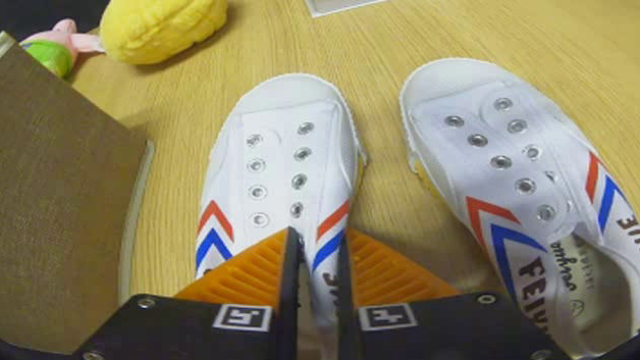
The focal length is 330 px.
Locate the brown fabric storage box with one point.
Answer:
(22, 198)

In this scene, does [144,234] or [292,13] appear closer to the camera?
[144,234]

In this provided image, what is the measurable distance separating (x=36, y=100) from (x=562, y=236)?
28.5cm

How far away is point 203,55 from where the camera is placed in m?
0.319

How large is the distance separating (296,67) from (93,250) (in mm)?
229

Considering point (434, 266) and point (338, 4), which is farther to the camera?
point (338, 4)

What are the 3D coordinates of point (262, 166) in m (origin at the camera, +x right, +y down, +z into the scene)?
(-0.029, -0.007, 0.165)

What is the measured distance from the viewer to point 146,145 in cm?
25.3

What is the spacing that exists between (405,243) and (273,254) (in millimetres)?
81

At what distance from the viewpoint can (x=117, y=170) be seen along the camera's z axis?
0.214 m

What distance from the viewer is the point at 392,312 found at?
80 mm

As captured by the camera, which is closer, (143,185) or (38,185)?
(38,185)

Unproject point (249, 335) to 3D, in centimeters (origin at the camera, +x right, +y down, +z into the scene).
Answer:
(-1.6, 4.4, 7.2)

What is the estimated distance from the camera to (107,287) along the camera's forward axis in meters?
0.179

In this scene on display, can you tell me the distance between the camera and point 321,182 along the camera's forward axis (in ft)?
0.497

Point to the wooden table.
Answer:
(635, 45)

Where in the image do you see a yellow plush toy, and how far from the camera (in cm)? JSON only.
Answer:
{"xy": [164, 14], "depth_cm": 26.1}

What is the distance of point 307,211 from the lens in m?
0.147

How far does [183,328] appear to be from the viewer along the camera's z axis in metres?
0.071

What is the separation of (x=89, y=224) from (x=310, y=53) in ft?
0.783
